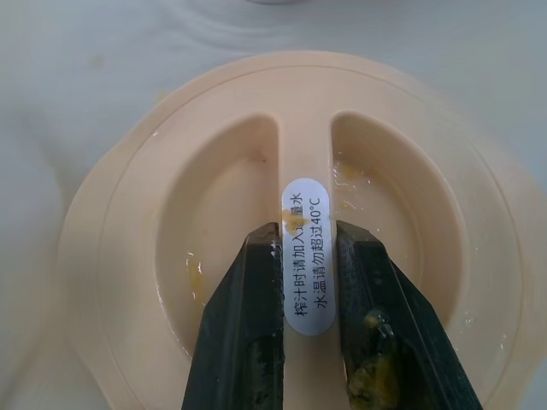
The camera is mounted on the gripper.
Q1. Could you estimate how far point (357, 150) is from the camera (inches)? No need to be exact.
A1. 5 inches.

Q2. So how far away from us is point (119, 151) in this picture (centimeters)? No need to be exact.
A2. 11 centimeters.

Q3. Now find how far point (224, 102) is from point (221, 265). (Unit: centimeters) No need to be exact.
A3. 6 centimeters.

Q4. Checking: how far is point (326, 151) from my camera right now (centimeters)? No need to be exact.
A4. 11 centimeters.

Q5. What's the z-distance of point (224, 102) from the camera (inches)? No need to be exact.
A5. 5 inches.

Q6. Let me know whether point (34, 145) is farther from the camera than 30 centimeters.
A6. No.

